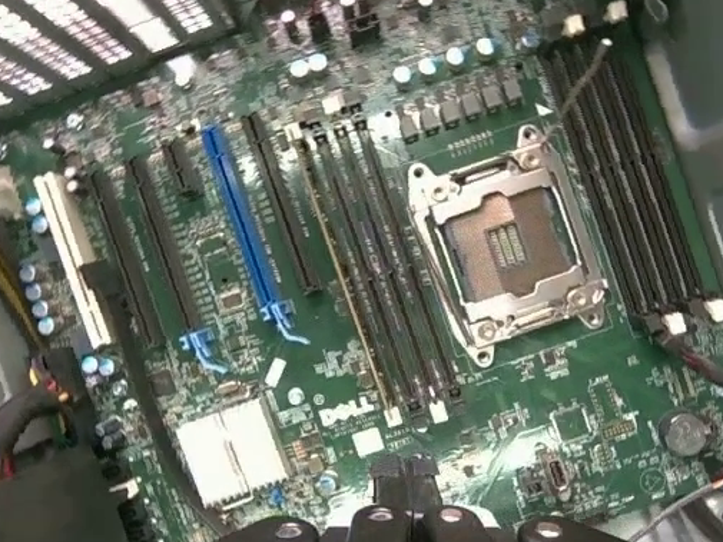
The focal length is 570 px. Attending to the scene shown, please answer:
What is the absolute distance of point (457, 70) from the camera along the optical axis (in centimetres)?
27.7

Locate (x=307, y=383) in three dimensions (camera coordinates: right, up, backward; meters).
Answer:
(-0.027, -0.056, -0.279)

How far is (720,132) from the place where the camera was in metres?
0.240

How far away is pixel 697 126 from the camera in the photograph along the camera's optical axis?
0.256 m

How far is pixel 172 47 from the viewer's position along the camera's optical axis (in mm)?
281

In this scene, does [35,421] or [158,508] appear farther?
[158,508]

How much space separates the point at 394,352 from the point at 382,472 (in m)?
0.137

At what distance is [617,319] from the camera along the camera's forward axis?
27.0 cm

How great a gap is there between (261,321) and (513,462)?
14.3cm

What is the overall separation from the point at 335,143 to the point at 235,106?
5.4 centimetres

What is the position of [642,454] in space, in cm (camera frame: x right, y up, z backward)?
(13.8, -9.0, -26.8)

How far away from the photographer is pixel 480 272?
0.892ft

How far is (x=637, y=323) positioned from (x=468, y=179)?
0.106m

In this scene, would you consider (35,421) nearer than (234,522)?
Yes

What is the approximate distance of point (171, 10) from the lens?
252 mm

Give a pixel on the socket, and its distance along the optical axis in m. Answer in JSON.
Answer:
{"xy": [508, 240], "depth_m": 0.272}

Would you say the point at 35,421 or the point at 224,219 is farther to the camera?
the point at 224,219

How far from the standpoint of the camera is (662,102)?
0.895ft
